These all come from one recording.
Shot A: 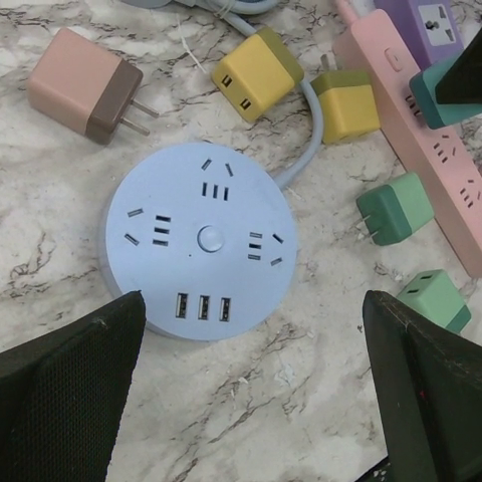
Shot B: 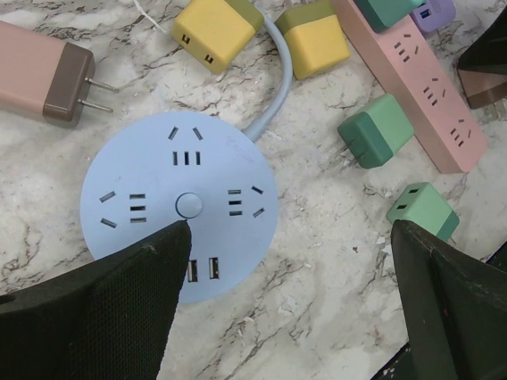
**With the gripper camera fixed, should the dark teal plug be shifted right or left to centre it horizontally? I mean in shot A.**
left

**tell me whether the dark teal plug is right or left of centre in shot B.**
right

